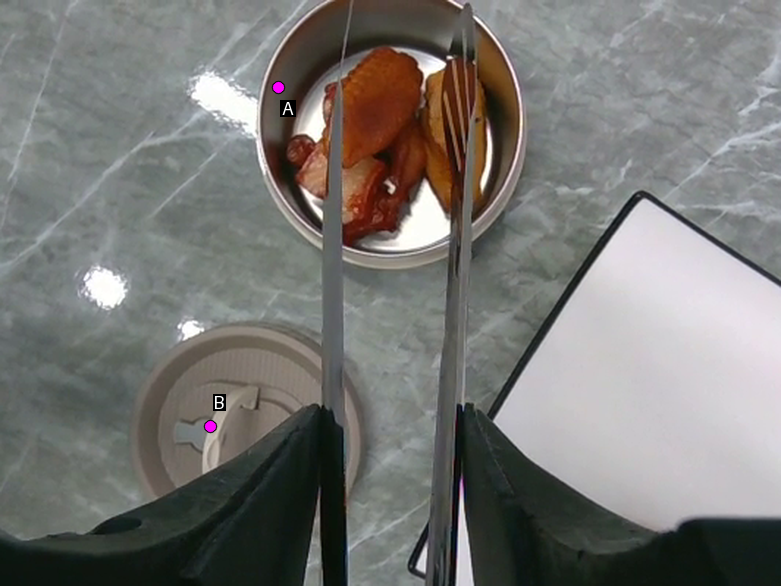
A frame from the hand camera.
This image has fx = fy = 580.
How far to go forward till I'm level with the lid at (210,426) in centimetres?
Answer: 5.7 centimeters forward.
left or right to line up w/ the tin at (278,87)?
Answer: For the tin at (278,87), it's left.
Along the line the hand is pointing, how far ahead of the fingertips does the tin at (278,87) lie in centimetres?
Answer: The tin at (278,87) is 16.1 centimeters ahead.
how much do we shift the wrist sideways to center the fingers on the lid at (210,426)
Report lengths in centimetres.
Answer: Roughly 8.5 centimeters left.
